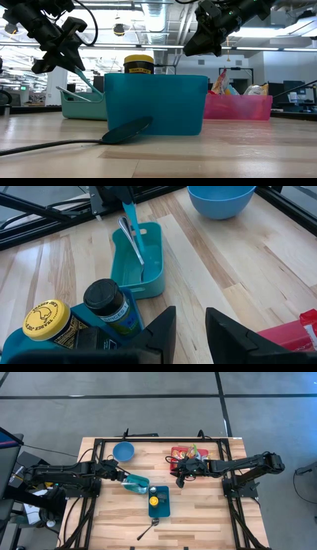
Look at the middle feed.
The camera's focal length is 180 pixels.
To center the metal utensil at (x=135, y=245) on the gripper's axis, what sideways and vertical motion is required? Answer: 9.1 centimeters to the left / 0.1 centimeters up
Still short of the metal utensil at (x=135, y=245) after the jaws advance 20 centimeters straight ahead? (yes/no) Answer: Yes
